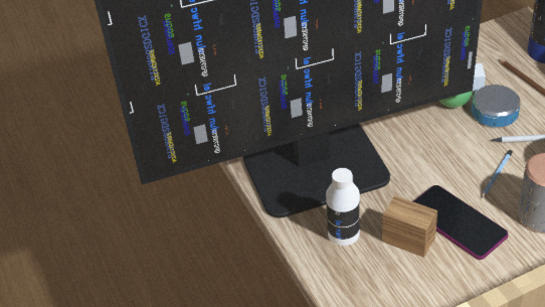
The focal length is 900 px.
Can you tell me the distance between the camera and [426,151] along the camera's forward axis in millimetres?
1539

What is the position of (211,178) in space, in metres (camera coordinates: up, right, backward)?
(-0.074, -0.178, -2.651)

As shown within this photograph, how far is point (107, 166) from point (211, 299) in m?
0.614

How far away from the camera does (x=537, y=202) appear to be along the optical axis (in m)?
1.346

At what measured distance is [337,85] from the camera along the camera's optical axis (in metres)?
1.410

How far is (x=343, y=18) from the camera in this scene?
132.7 centimetres

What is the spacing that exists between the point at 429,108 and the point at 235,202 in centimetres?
105.6

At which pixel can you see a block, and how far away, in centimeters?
[409, 225], 134.1 centimeters

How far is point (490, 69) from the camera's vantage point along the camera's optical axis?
1.684 m

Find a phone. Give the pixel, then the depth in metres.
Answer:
[463, 222], 1.406 metres

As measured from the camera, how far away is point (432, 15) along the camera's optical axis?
1379 mm

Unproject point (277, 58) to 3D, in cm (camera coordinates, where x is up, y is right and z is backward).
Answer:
(14.1, 0.7, -133.7)

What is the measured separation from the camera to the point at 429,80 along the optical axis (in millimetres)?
1469

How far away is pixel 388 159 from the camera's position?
1.532m
